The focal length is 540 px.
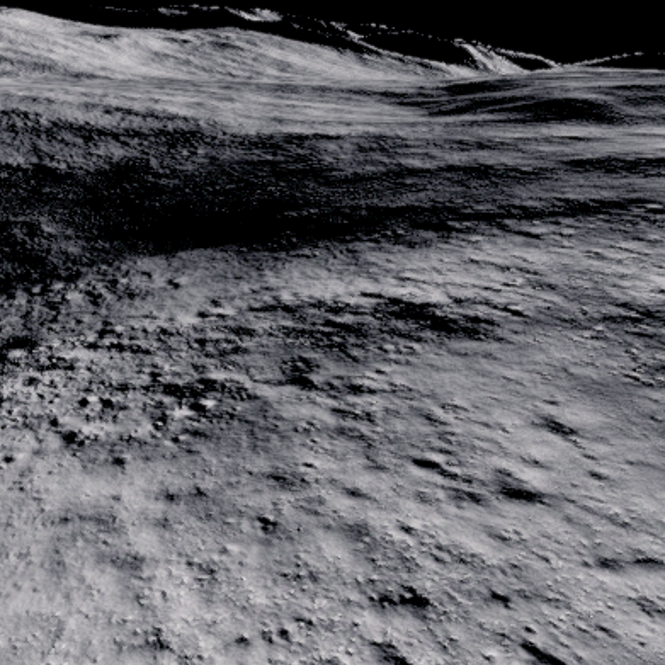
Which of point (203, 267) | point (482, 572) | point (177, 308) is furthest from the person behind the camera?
point (203, 267)

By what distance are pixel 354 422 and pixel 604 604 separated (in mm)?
7920

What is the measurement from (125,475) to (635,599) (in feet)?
37.9

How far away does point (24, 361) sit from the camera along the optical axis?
25378 mm

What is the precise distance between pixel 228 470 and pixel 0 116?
9177 cm

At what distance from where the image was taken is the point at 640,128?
7275 centimetres

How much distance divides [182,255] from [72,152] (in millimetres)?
40665

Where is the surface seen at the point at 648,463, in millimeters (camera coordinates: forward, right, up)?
(11523, 7077, -2925)

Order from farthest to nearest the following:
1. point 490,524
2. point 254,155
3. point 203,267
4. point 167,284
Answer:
1. point 254,155
2. point 203,267
3. point 167,284
4. point 490,524

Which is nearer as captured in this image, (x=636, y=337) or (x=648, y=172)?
(x=636, y=337)

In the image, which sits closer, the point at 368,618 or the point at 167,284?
the point at 368,618

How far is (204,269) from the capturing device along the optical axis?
36945mm

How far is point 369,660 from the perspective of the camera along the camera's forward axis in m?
7.88

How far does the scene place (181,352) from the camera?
22.9m

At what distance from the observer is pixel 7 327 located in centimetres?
3148

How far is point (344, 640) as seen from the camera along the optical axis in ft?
27.2

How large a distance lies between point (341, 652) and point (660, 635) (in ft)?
15.6

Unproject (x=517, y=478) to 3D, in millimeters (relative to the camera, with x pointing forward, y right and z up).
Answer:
(11593, 4103, -3220)

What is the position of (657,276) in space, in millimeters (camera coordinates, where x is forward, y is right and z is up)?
(23366, 14653, 2521)

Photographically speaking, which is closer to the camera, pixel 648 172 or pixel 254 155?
pixel 648 172

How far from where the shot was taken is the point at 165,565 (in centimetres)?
1049

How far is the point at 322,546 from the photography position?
10.4 meters

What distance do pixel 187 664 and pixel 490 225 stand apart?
105 feet
